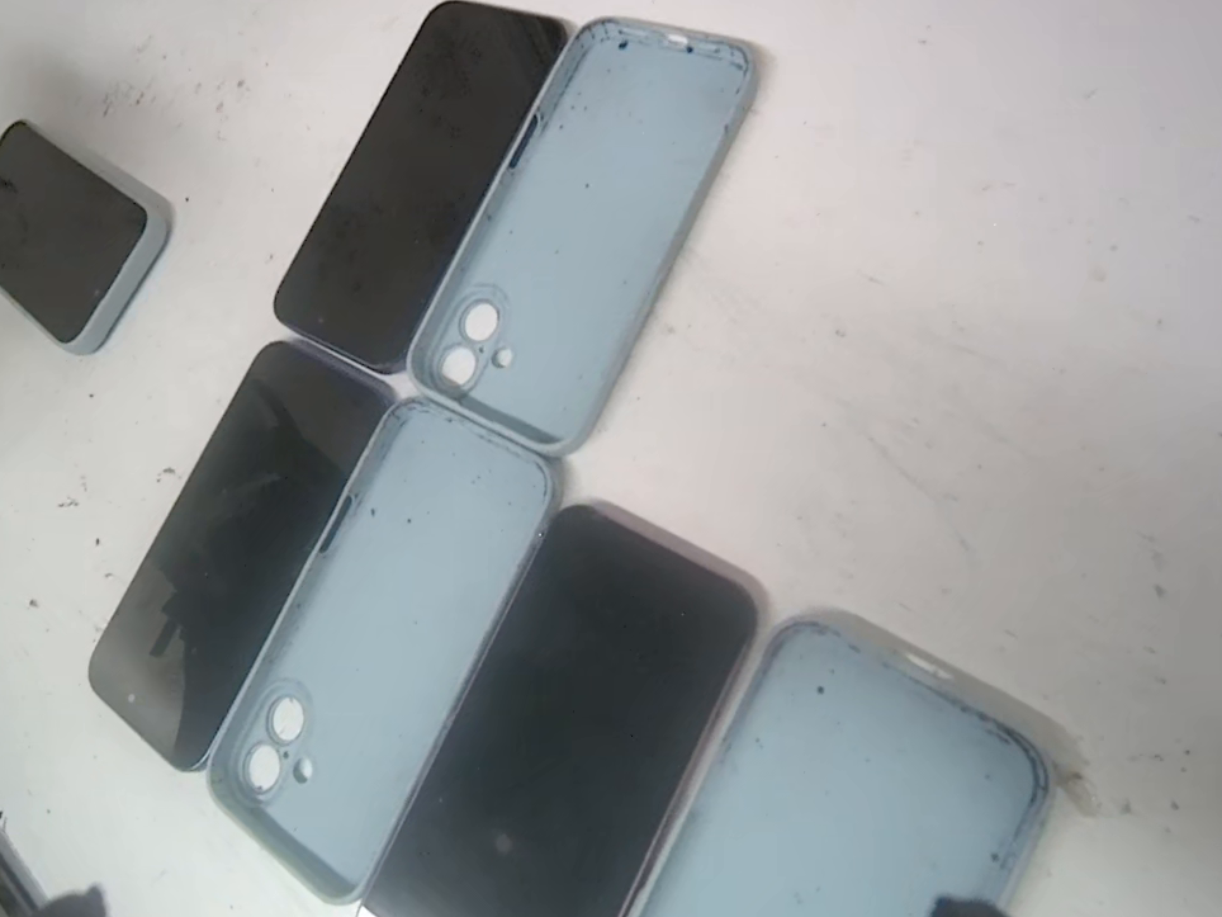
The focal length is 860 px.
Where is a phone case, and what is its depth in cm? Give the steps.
Location: (553, 279)
Edge pixels: (483, 421), (678, 31)
Size in the image = sqrt((678 - 483)^2 + (421 - 31)^2) = 436 px
Physical size ≈ 15.3 cm
Distance from the camera = focal length * physical size / size in the image = 860 * 15.3 / 436 = 30.2 cm
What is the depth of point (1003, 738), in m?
0.22
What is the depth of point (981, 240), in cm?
25.3
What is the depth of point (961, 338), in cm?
24.8
